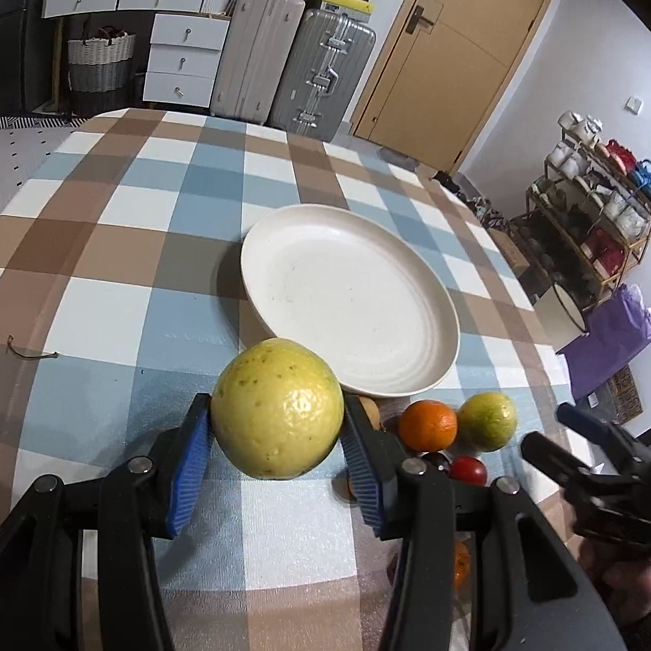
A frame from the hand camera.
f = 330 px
How far does the camera sit from the round fruit @ (x=487, y=420)? Report lengths in cm. Reply in plain English. The depth of the round fruit @ (x=487, y=420) is 19.1 centimetres.
How far does the camera sit from the big fruit @ (x=277, y=409)? Report lengths in cm. Reply in plain English. The depth of the big fruit @ (x=277, y=409) is 9.7 centimetres.
How far does the camera sit from the tomato @ (x=468, y=470)? Report lengths in cm. Reply in plain English. The depth of the tomato @ (x=468, y=470) is 17.6 centimetres.
How far does the camera sit from the plate @ (x=348, y=298)? Report lengths in cm. Reply in plain English. The depth of the plate @ (x=348, y=298) is 27.3 centimetres.
How far does the camera sit from the tabletop @ (x=116, y=303)? Report lengths in cm. Reply in plain English. The depth of the tabletop @ (x=116, y=303) is 21.0 centimetres.
Not the length, the width: how wide is the big fruit @ (x=277, y=409)? Report lengths in cm. Reply in plain English. The span of the big fruit @ (x=277, y=409) from edge to edge is 4.5 centimetres.
